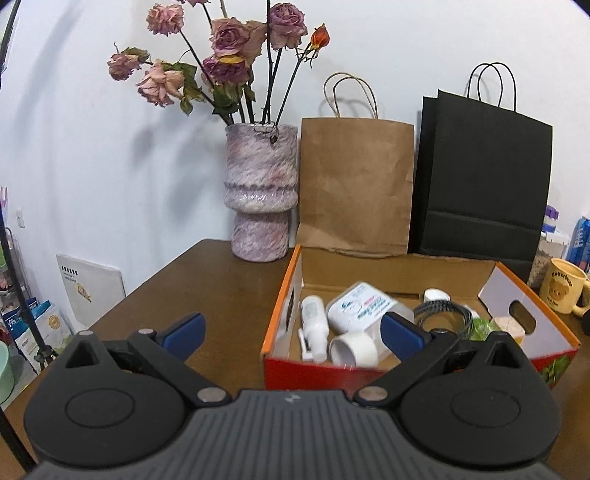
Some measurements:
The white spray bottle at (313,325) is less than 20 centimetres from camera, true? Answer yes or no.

no

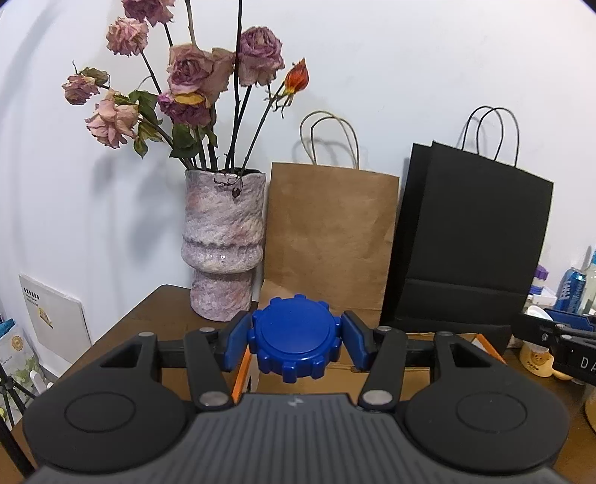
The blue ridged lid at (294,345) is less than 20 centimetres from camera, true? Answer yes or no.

yes

